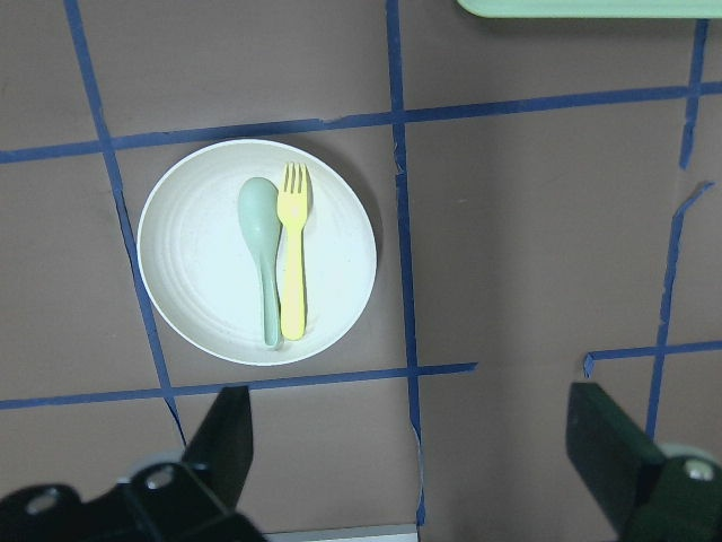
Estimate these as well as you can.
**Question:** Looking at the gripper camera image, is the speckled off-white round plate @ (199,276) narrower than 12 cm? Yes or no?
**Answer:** No.

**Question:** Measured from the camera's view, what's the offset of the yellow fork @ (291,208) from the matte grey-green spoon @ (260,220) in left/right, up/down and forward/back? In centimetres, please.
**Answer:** Right: 2.7 cm; up: 1.0 cm; back: 0.6 cm.

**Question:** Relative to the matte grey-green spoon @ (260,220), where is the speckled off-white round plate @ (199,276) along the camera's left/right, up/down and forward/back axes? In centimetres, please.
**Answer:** Left: 6.0 cm; down: 4.6 cm; forward: 3.0 cm.

